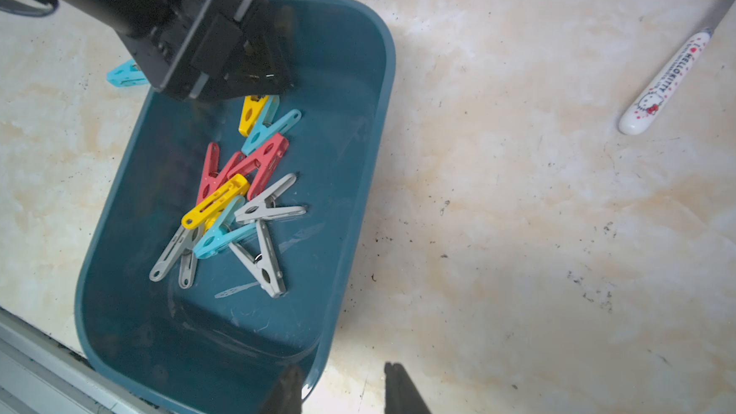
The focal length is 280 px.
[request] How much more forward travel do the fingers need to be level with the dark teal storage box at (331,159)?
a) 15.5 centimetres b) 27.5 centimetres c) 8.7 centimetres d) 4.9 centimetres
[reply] a) 15.5 centimetres
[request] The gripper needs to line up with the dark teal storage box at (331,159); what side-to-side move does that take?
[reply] left 1.4 centimetres
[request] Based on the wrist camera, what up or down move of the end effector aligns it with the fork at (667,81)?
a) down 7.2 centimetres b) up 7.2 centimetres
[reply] b) up 7.2 centimetres
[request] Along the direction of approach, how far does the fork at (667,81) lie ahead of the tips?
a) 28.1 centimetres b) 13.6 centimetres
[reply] b) 13.6 centimetres
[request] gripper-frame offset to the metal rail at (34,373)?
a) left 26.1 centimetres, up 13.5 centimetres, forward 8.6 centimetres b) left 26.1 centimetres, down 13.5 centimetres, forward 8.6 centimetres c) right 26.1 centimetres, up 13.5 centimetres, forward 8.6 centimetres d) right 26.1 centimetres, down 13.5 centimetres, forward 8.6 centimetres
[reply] b) left 26.1 centimetres, down 13.5 centimetres, forward 8.6 centimetres
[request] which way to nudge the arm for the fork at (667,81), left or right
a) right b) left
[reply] a) right
